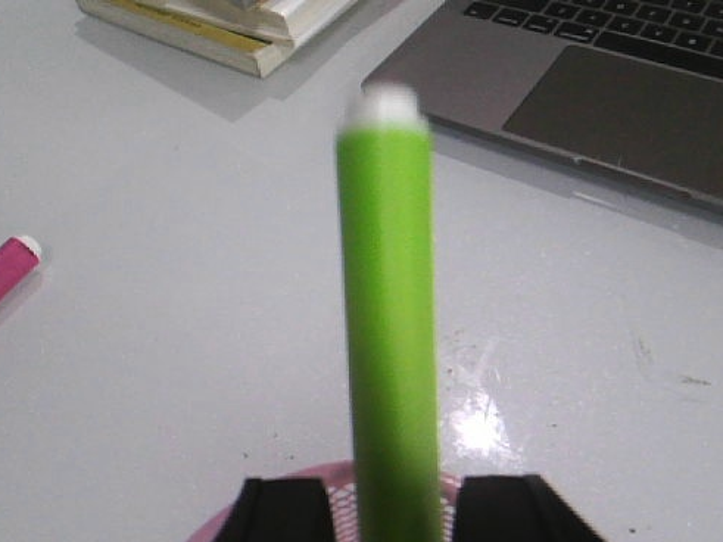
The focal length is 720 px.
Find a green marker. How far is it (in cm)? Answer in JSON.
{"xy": [383, 148], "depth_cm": 9.5}
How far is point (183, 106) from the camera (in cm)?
40.6
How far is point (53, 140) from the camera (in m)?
0.394
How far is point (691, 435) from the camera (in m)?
0.264
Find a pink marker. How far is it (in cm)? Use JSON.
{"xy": [16, 258], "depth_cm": 32.1}
